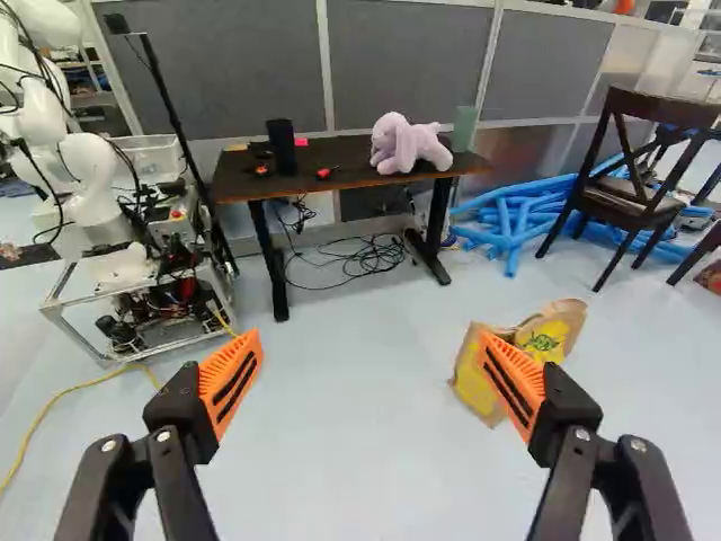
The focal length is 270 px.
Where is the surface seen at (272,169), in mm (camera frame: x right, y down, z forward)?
(-383, -435, 1040)

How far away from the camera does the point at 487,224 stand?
194.3cm

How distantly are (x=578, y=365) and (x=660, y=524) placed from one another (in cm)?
135.6

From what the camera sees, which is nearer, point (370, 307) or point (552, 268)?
point (370, 307)

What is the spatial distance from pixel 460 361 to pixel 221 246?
1193 millimetres

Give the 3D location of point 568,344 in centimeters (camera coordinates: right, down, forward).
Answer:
(76.9, 24.4, 103.8)

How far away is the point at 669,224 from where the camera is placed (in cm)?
142.5

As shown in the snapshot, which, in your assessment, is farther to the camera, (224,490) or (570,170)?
(570,170)

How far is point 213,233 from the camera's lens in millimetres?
1179

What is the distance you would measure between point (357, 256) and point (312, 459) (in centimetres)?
112.2

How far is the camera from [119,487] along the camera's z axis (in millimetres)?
96

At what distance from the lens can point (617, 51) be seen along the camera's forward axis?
1.560 meters

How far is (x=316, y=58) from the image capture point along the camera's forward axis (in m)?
1.224

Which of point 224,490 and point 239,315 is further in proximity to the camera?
point 239,315

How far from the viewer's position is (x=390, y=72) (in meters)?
1.336

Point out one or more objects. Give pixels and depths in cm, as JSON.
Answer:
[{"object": "yellow-and-brown bag", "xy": [555, 337], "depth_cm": 100.9}, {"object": "dark wooden table", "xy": [242, 182], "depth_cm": 95.7}, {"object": "lilac plush animal", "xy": [411, 144], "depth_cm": 93.9}, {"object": "pale blue floor", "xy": [361, 473], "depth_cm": 84.3}]

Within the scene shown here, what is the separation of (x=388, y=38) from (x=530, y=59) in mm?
829

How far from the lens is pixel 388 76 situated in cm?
134.2
